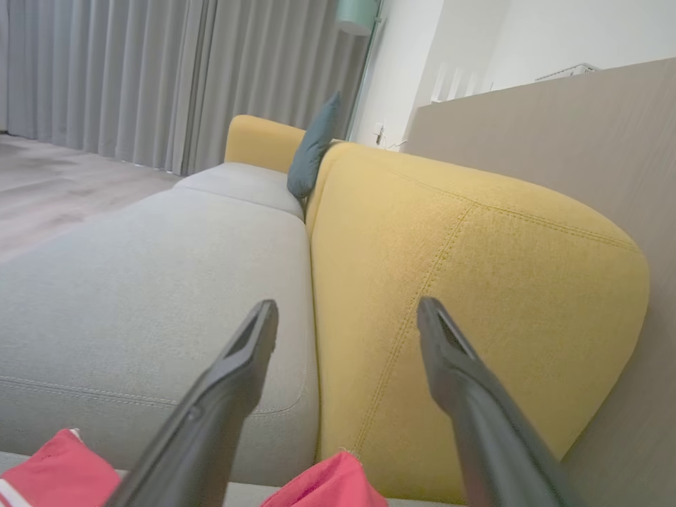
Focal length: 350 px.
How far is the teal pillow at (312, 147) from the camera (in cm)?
157.8
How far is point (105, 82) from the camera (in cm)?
290.9
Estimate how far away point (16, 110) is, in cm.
292.2
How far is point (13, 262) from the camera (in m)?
0.554
